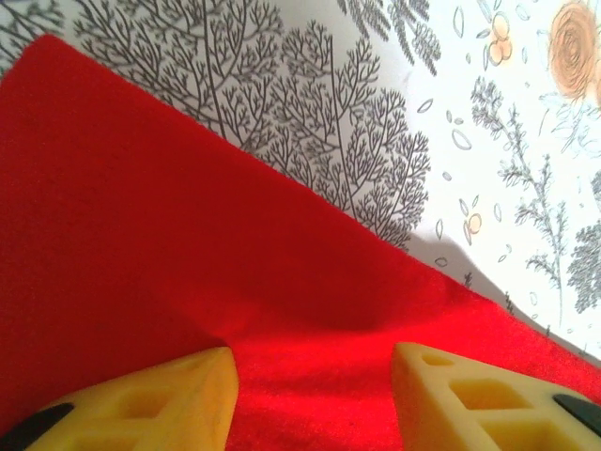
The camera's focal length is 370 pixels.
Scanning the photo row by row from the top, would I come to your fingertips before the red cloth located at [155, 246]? No.
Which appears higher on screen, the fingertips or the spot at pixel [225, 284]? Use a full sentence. In the picture, the spot at pixel [225, 284] appears higher than the fingertips.
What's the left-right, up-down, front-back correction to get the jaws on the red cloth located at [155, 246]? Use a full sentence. For the tool tip to get to the red cloth, move it 3.4 cm left, 3.3 cm up and 0.1 cm forward.
